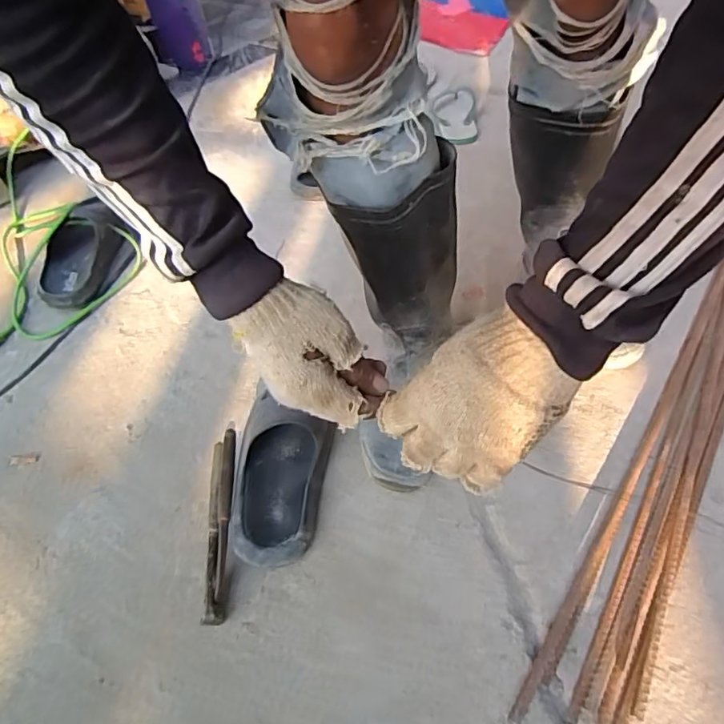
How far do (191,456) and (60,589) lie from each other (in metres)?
0.213

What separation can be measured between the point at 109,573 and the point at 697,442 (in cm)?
73.6

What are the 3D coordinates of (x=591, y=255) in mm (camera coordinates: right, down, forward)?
(114, -53, 269)

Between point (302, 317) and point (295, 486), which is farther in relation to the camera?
point (295, 486)

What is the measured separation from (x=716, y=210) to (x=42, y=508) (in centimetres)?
78.4

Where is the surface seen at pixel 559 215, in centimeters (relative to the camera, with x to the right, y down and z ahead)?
(26.6, -19.7, 72.8)

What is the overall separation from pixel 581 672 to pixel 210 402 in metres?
0.580

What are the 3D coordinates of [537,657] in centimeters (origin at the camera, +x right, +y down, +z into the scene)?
(17.0, 28.6, 52.4)

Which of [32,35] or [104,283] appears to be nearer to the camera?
[32,35]

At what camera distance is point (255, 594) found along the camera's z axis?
607 millimetres

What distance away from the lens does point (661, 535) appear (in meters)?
0.600

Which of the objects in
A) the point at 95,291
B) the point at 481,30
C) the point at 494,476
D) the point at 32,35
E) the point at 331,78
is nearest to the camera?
the point at 32,35

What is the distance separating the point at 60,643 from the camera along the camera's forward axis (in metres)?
0.589

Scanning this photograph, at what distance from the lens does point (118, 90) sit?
31.4cm

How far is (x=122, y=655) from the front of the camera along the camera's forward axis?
0.576 metres

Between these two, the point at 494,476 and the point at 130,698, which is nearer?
the point at 494,476

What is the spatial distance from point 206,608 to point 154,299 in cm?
60.3

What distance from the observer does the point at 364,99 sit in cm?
42.7

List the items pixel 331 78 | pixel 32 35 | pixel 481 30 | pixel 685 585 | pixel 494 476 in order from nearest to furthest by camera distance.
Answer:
1. pixel 32 35
2. pixel 494 476
3. pixel 331 78
4. pixel 685 585
5. pixel 481 30

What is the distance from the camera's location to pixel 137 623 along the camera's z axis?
59.6 centimetres

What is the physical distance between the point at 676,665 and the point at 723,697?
4.3cm

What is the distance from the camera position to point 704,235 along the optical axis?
0.239 metres

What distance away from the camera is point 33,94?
0.300 metres
